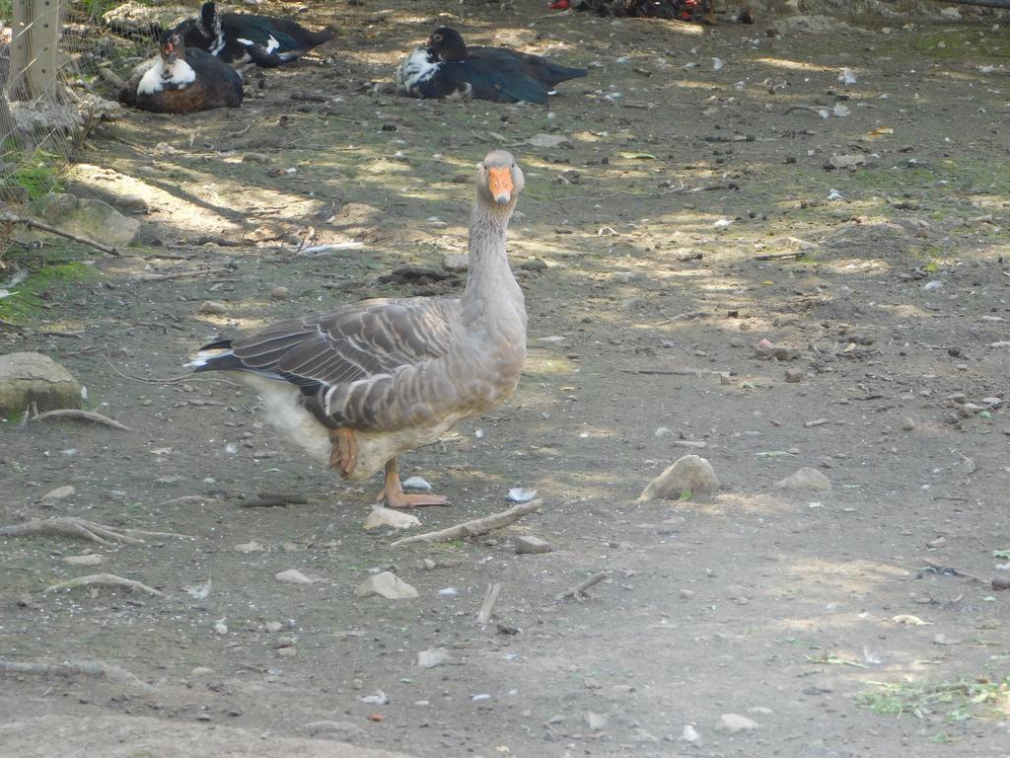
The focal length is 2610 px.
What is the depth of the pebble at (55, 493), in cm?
1082.8
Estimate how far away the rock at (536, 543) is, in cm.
1000.8
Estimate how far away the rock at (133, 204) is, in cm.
1912.5
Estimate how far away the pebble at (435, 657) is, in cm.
818.7
